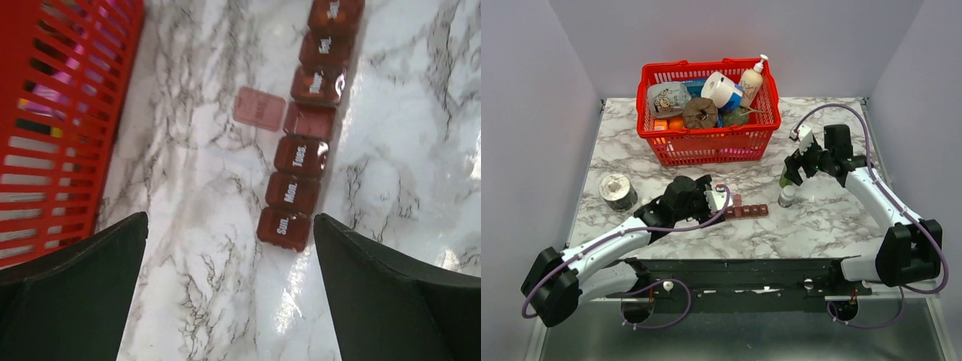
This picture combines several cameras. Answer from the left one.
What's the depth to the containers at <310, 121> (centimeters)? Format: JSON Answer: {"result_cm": 22.5}
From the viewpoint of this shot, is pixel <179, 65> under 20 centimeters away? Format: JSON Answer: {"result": false}
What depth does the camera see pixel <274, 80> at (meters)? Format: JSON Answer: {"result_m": 0.263}
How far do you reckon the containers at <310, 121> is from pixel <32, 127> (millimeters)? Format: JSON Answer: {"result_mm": 225}
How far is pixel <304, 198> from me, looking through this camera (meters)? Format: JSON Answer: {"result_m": 0.221}
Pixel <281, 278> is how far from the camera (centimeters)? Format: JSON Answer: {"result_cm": 24.7}
